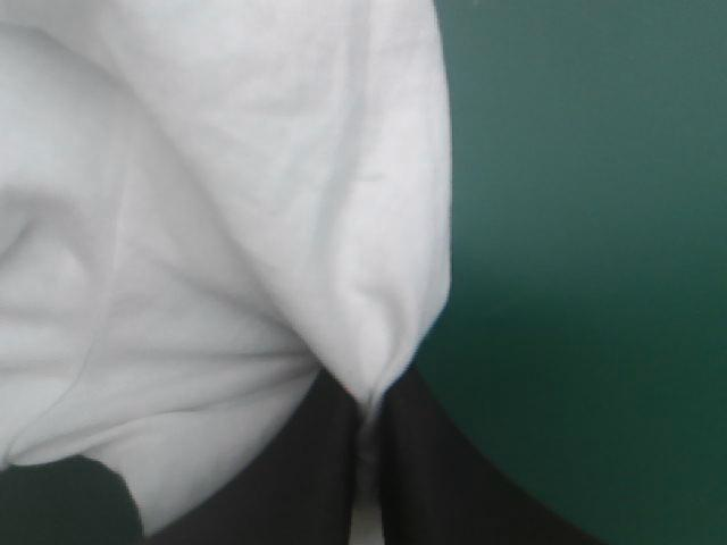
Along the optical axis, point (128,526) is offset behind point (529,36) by 1.0 inches.
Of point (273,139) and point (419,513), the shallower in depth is point (419,513).
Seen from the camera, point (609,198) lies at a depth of 4.0 inches.
